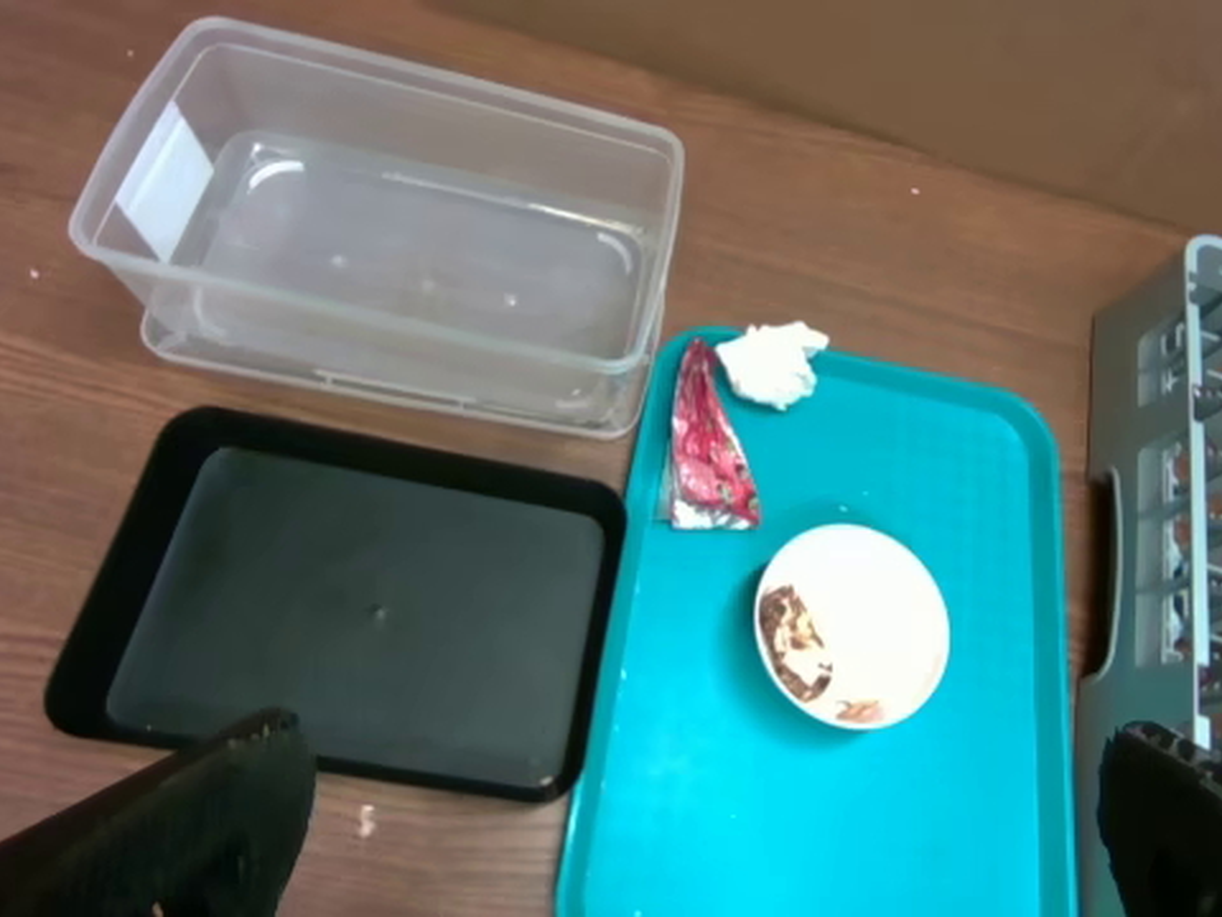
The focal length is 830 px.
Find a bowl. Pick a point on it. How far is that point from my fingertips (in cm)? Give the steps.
Where the fingertips would meet: pixel (701, 754), depth ~ 9.5 cm
Bowl: pixel (851, 622), depth ~ 51.7 cm
Forward = object depth - fingertip depth = 51.7 - 9.5 = 42.2 cm
Right of the fingertips ~ 8.9 cm
Down from the fingertips ~ 6.7 cm
Straight-line distance = sqrt(forward**2 + right**2 + down**2) = sqrt(42.2**2 + 8.9**2 + 6.7**2) = 43.6 cm
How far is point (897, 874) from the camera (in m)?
0.48
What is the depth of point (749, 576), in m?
0.54
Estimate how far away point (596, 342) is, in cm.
57.6
